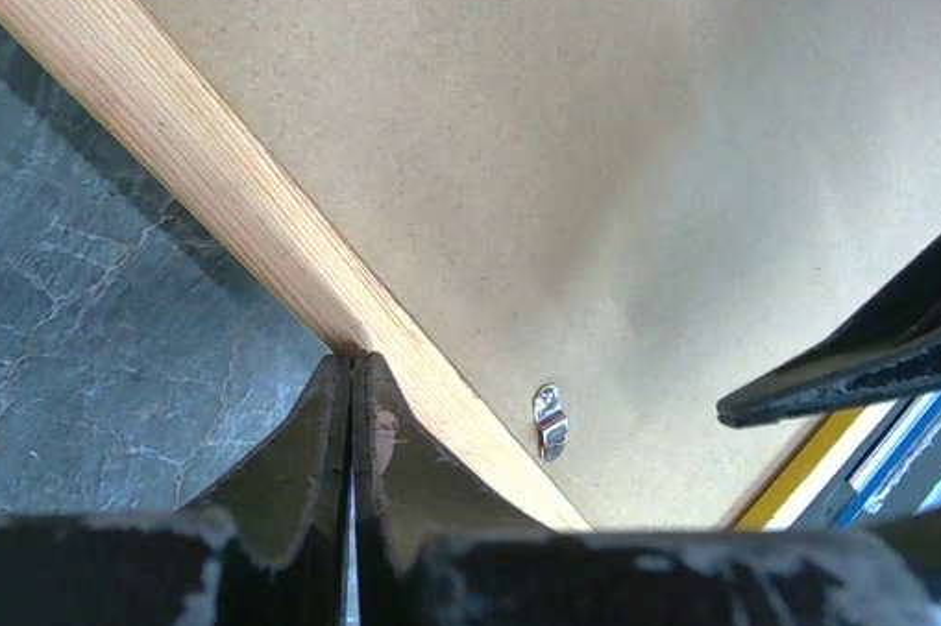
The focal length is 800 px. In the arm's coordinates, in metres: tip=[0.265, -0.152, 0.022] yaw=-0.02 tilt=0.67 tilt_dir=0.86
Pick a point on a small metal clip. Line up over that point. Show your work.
Small metal clip: at (551, 420)
Going straight down, the gripper lands at: (308, 329)
Offset right in the picture ≈ 0.061 m
Offset up in the picture ≈ -0.035 m
Picture right, in the arm's axes = (cos(yaw), sin(yaw)) = (cos(-0.02), sin(-0.02)) = (1.000, -0.020)
Picture up, in the arm's axes = (-sin(yaw), cos(yaw)) = (0.020, 1.000)
Move = offset right × picture right + offset up × picture up = 0.061 × (1.000, -0.020) + (-0.035) × (0.020, 1.000) = (0.060, -0.036) m
New position = tip + move = (0.265, -0.152) + (0.060, -0.036) = (0.325, -0.188) m
Length of the move = √(0.060² + (-0.036)²) = 0.070 m
Lined up before the move (within 0.02 m)? 0.070 ≥ 0.02, so no
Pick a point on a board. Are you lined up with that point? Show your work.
Board: at (633, 72)
Going straight down, the gripper lands at: (308, 329)
Offset right in the picture ≈ 0.072 m
Offset up in the picture ≈ 0.048 m
Picture right, in the arm's axes = (cos(yaw), sin(yaw)) = (cos(-0.02), sin(-0.02)) = (1.000, -0.020)
Picture up, in the arm's axes = (-sin(yaw), cos(yaw)) = (0.020, 1.000)
Move = offset right × picture right + offset up × picture up = 0.072 × (1.000, -0.020) + 0.048 × (0.020, 1.000) = (0.073, 0.047) m
New position = tip + move = (0.265, -0.152) + (0.073, 0.047) = (0.338, -0.105) m
Length of the move = √(0.073² + 0.047²) = 0.087 m
Lined up (within 0.02 m)? 0.087 ≥ 0.02, so no
